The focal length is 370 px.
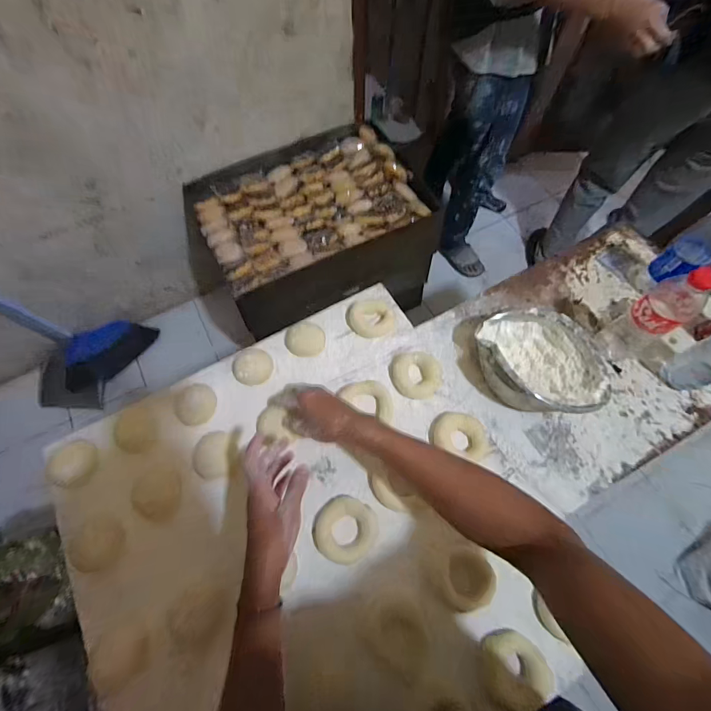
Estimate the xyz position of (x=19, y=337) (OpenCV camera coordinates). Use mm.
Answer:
(-1322, -72, 1450)

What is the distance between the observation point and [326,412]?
1.496ft

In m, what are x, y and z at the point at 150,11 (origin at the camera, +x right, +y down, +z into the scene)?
(-0.458, -0.767, 0.808)

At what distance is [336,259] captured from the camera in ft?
3.70

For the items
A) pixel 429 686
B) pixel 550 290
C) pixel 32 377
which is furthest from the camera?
pixel 32 377

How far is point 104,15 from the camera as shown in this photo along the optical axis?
0.78m

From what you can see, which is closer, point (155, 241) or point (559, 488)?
point (559, 488)

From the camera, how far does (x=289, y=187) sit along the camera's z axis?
47.03 inches

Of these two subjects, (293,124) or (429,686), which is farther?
(293,124)

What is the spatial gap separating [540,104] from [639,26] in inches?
39.97

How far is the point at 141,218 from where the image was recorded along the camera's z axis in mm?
1216

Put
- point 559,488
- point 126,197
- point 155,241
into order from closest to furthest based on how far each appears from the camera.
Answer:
point 559,488 < point 126,197 < point 155,241

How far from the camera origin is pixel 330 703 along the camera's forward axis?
0.42 meters

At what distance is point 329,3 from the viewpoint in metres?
0.95

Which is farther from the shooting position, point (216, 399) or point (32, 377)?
point (32, 377)

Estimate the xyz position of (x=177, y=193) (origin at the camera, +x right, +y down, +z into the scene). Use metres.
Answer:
(-0.576, -0.527, 1.189)

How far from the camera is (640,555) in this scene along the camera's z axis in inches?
51.55

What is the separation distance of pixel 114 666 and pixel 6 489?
5.256 feet

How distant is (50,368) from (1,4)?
109.7 cm

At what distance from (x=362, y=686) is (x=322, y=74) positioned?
4.540 feet

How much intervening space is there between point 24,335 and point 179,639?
1.55m

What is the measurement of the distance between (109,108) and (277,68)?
18.15 inches

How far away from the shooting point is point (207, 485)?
51.9 centimetres
